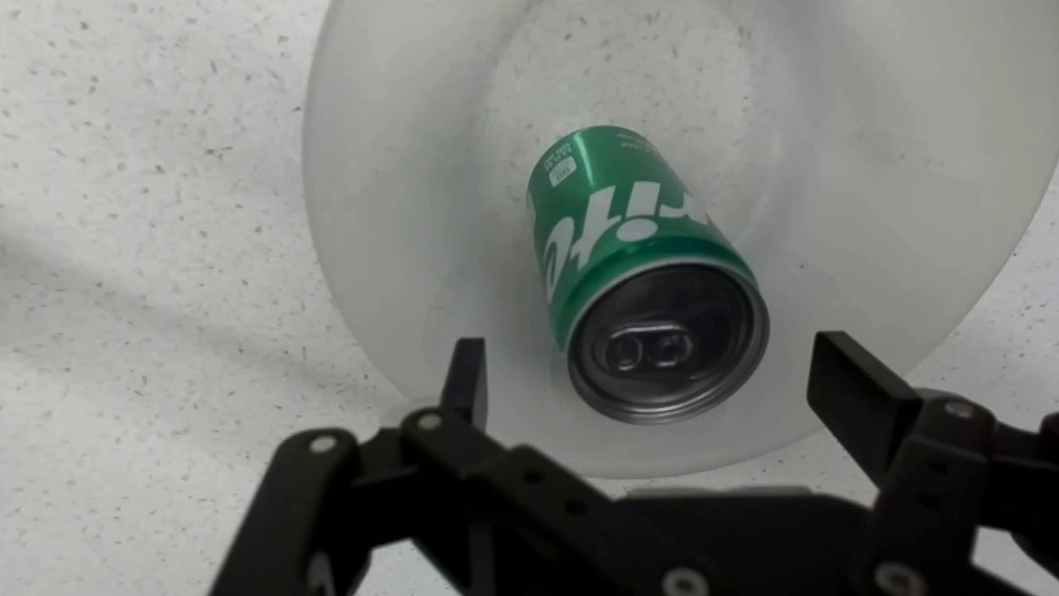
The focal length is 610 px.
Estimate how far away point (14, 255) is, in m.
0.236
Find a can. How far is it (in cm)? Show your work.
Position in the image: (656, 303)
Edges: (549, 307), (725, 238)
Apparent size = sqrt((725 - 549)^2 + (307 - 238)^2) = 189 px
Actual size: about 4.9 cm
Depth = focal length * actual size / apparent size = 610 * 4.9 / 189 = 15.8 cm
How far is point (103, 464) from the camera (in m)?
0.293
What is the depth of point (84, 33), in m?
0.200
